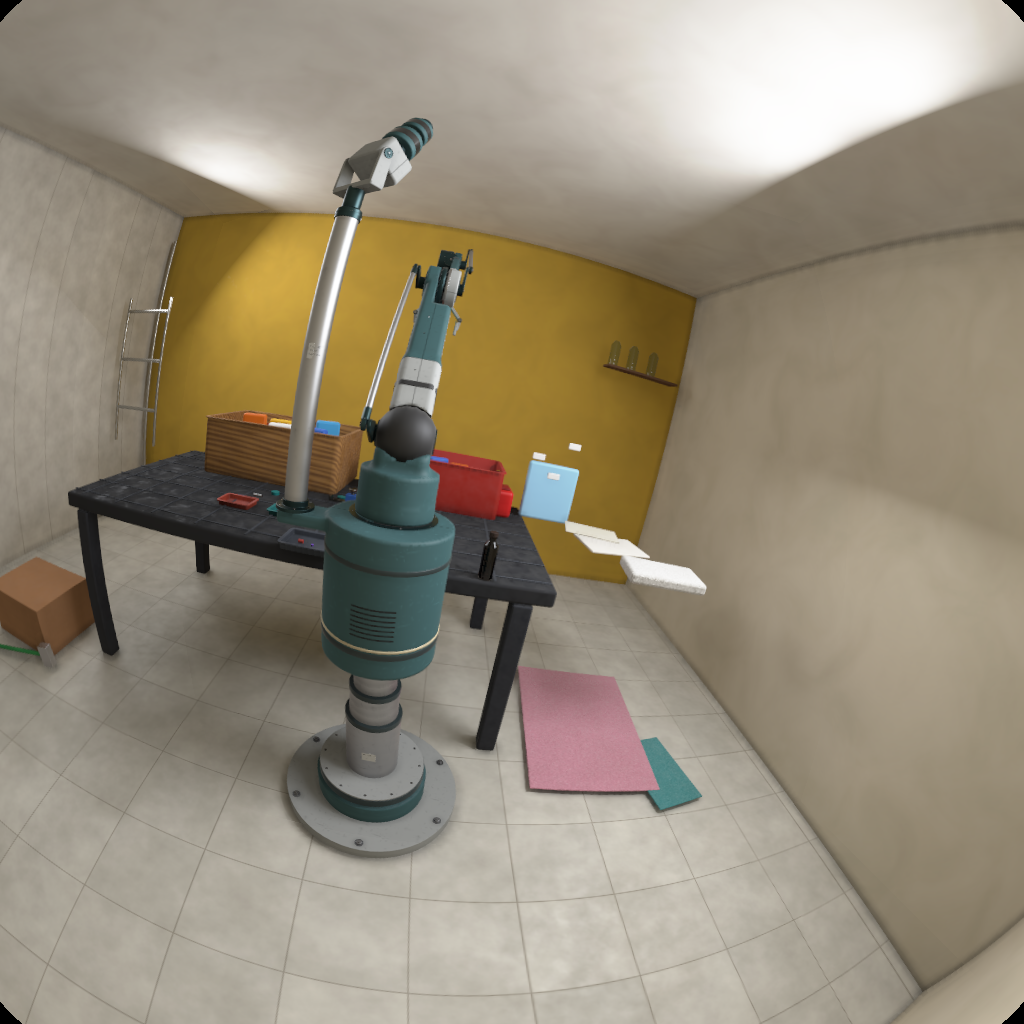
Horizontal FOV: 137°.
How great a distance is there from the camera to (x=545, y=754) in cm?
146.5

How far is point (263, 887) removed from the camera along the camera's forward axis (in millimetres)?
679

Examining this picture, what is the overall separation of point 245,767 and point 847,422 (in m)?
2.701

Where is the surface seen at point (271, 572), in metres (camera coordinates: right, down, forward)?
(-1.490, 0.375, 2.344)

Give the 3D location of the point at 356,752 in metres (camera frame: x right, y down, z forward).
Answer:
(-0.439, 0.678, 1.019)

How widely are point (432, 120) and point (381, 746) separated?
2.337m

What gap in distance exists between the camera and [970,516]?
32.32 inches

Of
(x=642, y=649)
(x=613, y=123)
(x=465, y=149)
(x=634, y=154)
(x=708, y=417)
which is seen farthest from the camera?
(x=708, y=417)

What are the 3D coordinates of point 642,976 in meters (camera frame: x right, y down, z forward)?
(0.347, 1.236, 0.607)

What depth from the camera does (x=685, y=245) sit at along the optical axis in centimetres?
204.8

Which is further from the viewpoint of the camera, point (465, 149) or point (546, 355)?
point (546, 355)

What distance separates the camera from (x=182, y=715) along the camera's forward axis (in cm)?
112.4

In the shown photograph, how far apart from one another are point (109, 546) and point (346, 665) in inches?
99.19

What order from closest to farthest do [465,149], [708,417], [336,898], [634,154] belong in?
[336,898], [634,154], [465,149], [708,417]

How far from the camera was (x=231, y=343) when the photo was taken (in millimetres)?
2596

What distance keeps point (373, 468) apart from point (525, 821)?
1.203 m

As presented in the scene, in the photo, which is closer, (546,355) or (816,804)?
(816,804)

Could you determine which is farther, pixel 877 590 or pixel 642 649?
pixel 642 649

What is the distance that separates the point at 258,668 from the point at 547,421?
2.429 m

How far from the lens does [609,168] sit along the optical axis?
1464 millimetres

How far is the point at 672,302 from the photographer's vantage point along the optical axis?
2.886 metres

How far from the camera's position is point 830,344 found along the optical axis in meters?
1.549

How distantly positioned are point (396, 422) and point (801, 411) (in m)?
1.942
